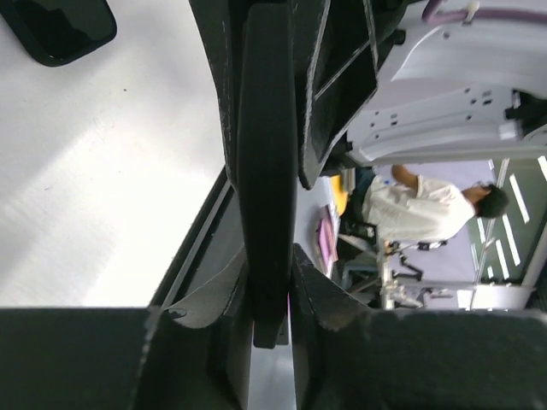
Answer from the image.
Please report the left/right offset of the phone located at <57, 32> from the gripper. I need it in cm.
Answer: Left by 14 cm.
